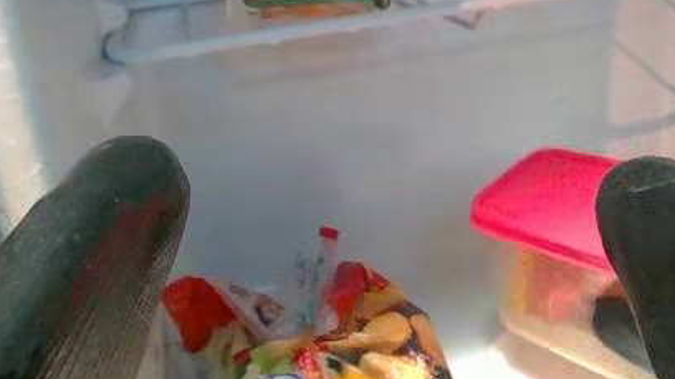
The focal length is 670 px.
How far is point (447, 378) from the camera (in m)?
0.275
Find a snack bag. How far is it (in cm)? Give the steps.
Position in the image: (387, 366)
Edges: (326, 358), (435, 338)
Size in the image = sqrt((435 - 326)**2 + (358 - 338)**2) = 111 px
Real size ~ 4.7 cm
Depth = focal length * real size / size in the image = 670 * 4.7 / 111 = 28.4 cm
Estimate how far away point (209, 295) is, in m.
0.303
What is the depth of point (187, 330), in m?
0.295
